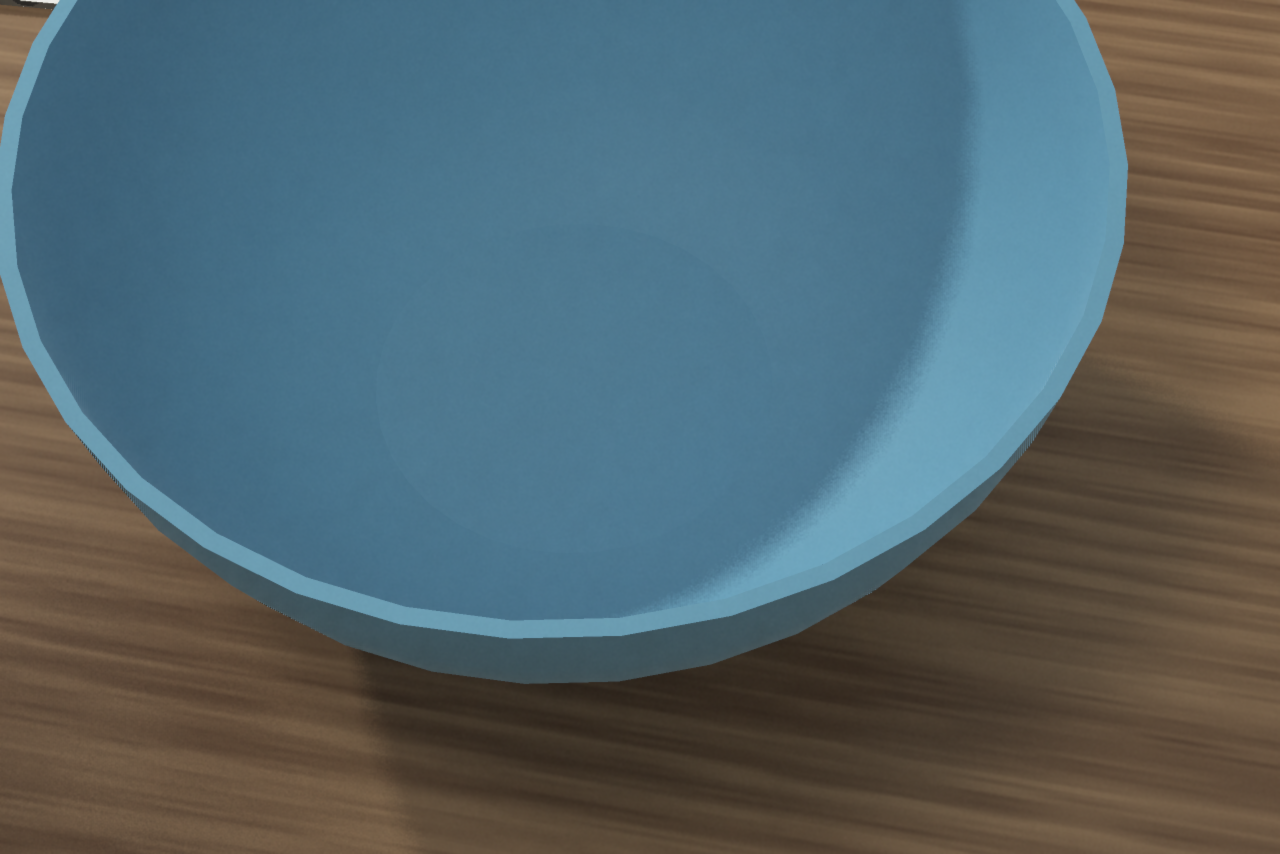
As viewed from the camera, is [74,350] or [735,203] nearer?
[74,350]

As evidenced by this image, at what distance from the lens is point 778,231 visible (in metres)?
0.481

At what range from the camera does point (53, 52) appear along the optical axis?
16.55 inches

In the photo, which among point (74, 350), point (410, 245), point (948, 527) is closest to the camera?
point (948, 527)

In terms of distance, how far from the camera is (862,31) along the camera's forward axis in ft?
1.535

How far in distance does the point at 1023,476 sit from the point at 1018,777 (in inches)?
2.46

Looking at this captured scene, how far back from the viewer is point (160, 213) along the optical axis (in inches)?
17.70

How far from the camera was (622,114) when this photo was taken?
0.490 metres

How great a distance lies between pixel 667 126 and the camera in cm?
48.9

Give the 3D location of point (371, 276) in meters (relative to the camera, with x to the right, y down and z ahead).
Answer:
(-0.053, -0.030, 0.478)

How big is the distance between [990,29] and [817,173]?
50mm

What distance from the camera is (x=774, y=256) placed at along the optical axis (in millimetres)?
480

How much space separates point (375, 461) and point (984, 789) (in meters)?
0.128

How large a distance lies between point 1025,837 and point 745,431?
0.308ft

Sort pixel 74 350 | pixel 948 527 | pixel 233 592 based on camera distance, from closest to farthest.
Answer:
pixel 948 527 → pixel 74 350 → pixel 233 592

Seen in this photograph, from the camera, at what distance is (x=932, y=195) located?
18.10 inches

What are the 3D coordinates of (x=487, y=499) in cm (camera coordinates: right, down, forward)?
(-2.9, 1.4, 45.3)

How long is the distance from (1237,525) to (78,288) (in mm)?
216

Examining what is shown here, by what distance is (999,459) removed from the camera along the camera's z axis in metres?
0.372

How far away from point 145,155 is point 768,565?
13.7 cm

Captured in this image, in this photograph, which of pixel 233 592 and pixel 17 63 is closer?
pixel 233 592

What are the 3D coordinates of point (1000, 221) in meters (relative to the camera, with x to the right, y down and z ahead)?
(0.066, -0.038, 0.443)

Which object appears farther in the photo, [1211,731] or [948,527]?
[1211,731]
